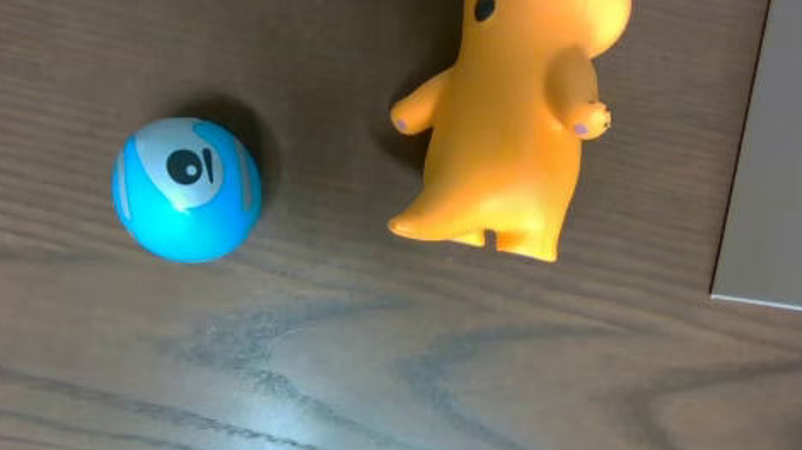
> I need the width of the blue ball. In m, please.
0.06 metres
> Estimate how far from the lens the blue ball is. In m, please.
0.20 metres
